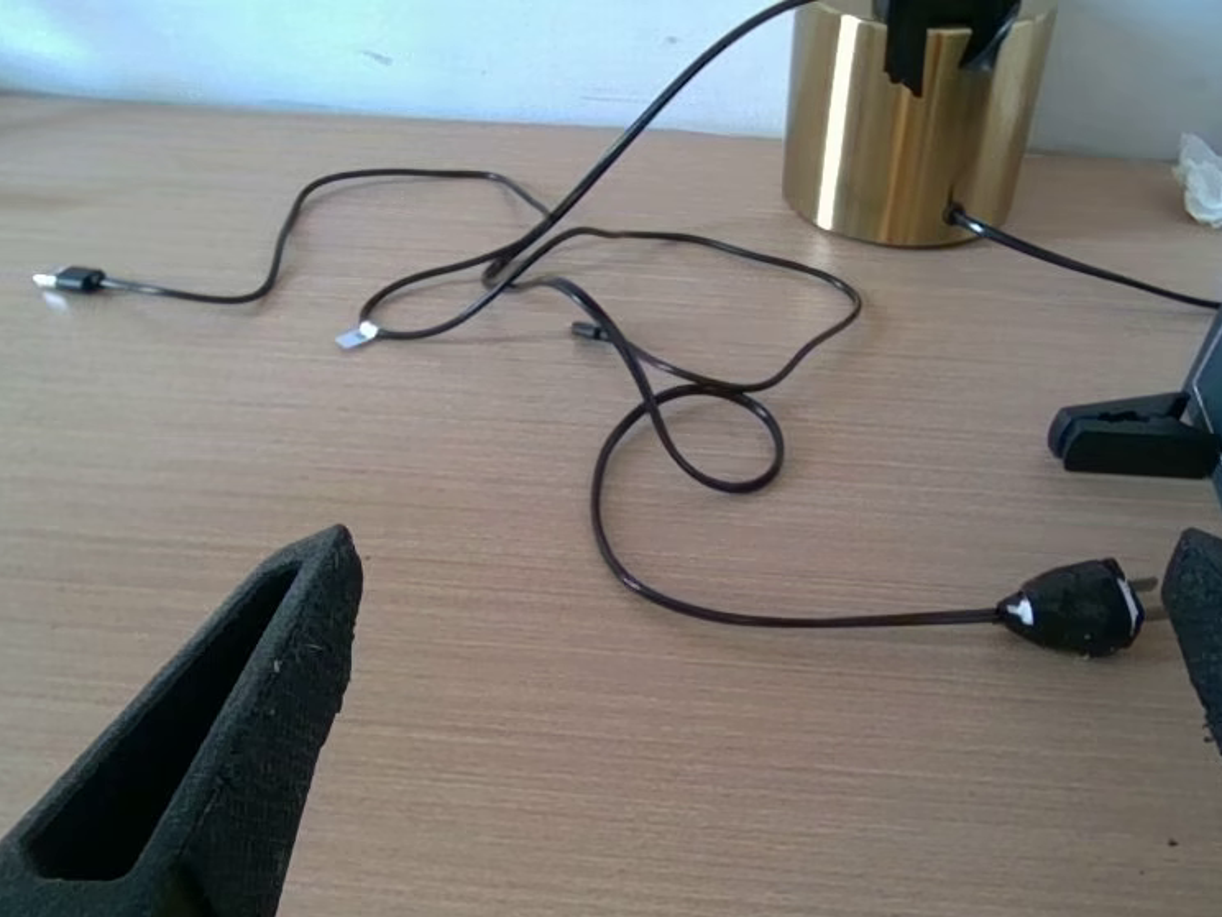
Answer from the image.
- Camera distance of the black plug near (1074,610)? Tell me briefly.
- Seen from the camera, the black plug near (1074,610) lies at a depth of 35.4 centimetres.
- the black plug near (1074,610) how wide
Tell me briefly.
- The black plug near (1074,610) is roughly 4.1 centimetres across.
